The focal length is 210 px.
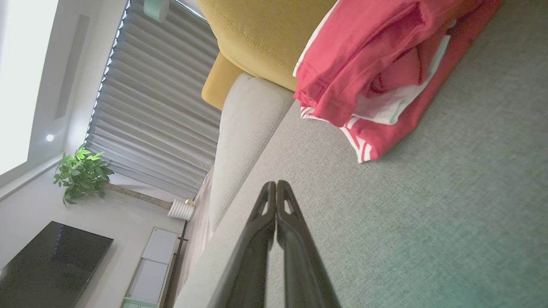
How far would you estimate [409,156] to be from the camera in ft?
0.487

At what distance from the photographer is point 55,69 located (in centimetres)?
261.3

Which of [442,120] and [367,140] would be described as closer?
[442,120]

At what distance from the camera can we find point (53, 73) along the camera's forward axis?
2618 millimetres

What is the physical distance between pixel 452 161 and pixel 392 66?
0.072m

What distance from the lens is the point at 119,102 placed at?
11.129 feet

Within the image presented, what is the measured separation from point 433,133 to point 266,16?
0.445 metres

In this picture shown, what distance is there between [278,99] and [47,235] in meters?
3.194

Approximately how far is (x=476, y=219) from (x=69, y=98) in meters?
4.631

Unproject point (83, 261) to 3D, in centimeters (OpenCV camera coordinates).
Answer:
(-212.0, 100.1, 226.1)

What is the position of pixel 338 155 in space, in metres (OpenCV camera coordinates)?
(0.064, -0.015, 0.210)

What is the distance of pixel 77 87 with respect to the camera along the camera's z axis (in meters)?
3.170

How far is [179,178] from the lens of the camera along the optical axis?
412.7 cm

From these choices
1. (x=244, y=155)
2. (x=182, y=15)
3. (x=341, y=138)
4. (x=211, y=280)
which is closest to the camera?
(x=341, y=138)

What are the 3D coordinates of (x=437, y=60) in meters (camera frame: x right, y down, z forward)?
(0.113, -0.077, 0.142)

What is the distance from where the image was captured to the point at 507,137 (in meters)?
0.107

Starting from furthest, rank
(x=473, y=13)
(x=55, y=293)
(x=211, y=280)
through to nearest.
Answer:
(x=55, y=293) → (x=211, y=280) → (x=473, y=13)

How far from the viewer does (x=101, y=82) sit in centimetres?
320.9

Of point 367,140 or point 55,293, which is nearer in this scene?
point 367,140

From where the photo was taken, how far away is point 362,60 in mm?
135

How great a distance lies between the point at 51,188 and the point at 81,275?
153.0 centimetres

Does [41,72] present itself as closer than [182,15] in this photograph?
Yes

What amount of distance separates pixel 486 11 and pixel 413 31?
70mm
